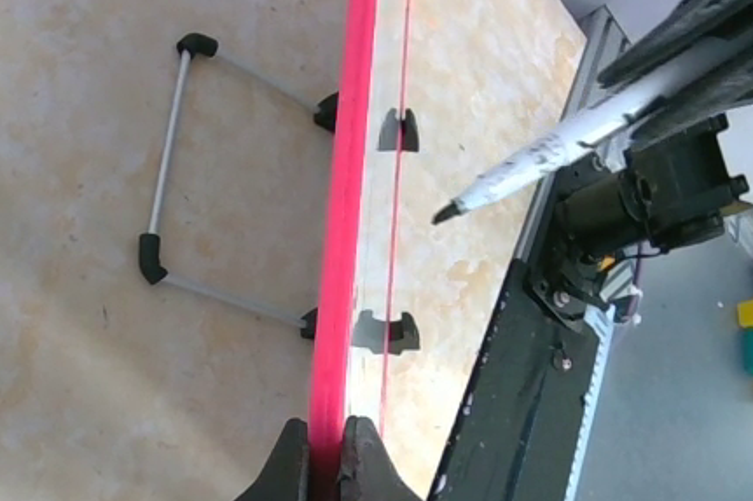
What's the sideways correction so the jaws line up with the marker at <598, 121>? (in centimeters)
Right: 6.5 centimeters.
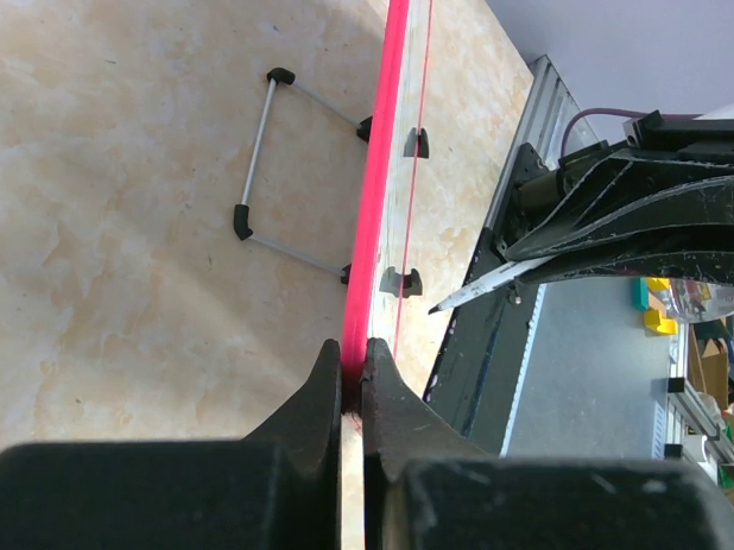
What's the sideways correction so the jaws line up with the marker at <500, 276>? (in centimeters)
Right: 8.2 centimeters.
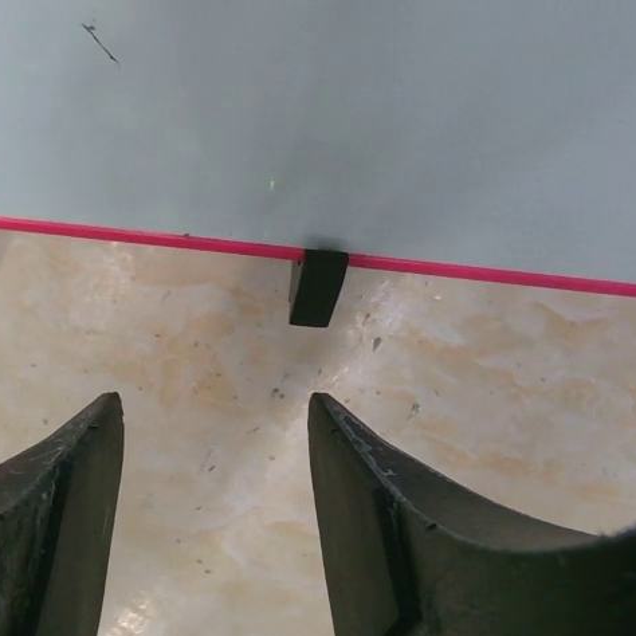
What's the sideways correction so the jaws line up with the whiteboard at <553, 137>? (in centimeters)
Right: 10.9 centimeters.
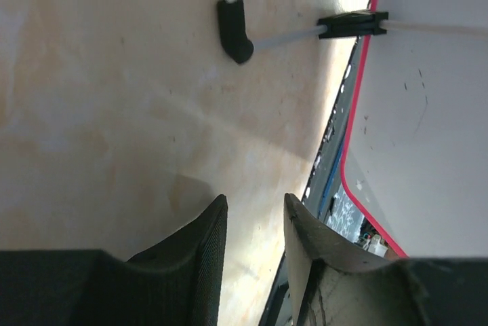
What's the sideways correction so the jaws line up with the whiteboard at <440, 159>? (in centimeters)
Right: 10.7 centimeters.
